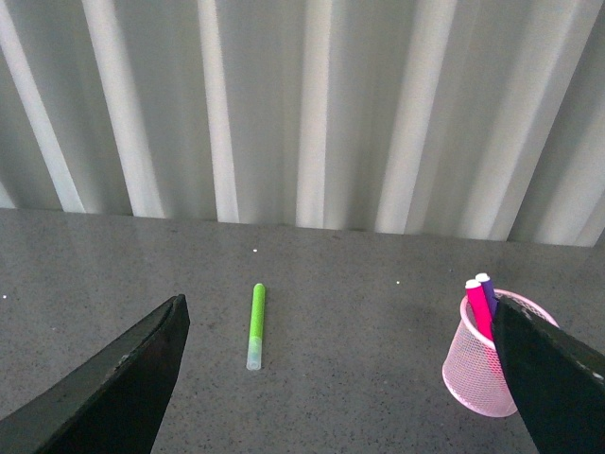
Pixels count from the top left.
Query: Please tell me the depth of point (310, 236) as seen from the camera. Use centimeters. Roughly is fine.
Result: 66 cm.
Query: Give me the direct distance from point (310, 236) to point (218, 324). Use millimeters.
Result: 244 mm.
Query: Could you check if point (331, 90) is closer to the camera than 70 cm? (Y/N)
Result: Y.
